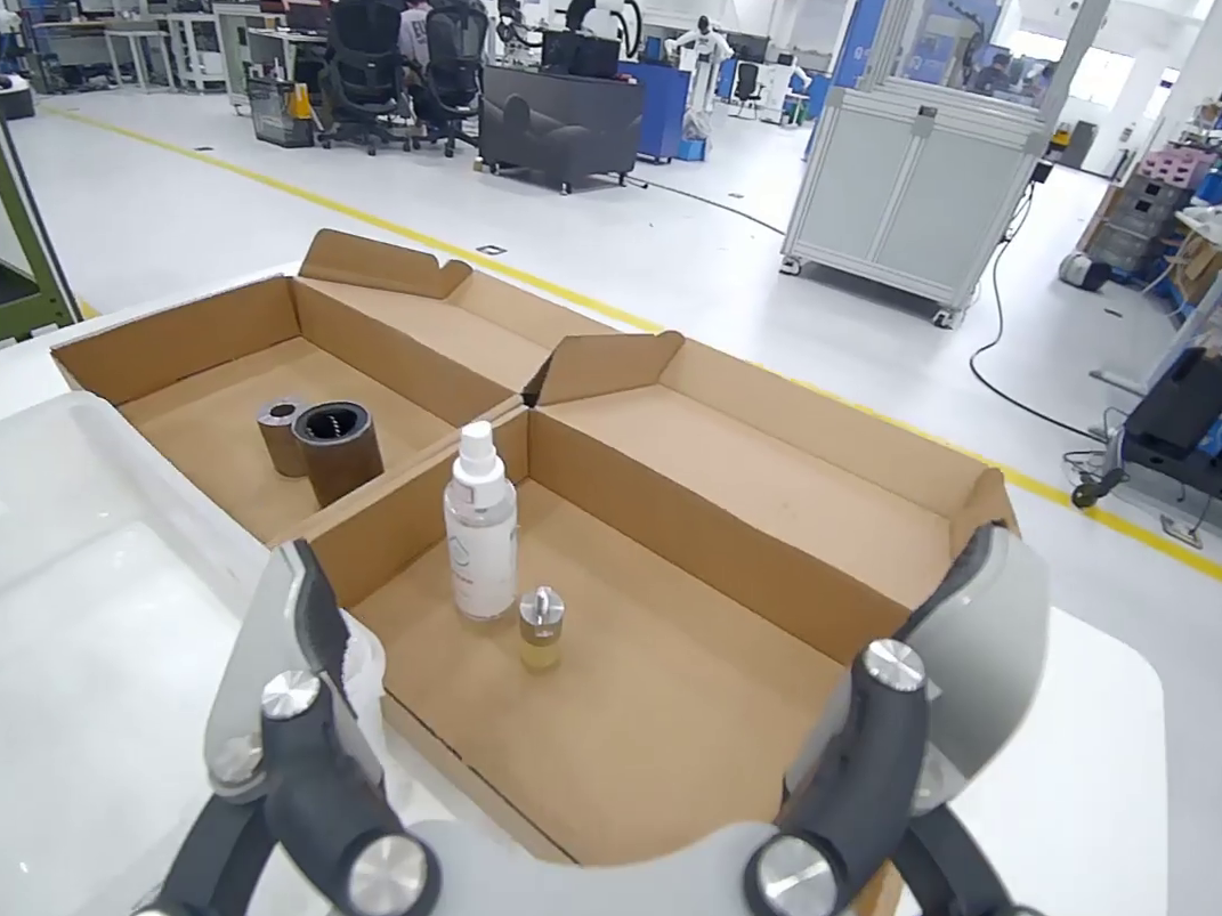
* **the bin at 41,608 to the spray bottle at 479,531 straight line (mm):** 290
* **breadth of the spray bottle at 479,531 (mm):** 38
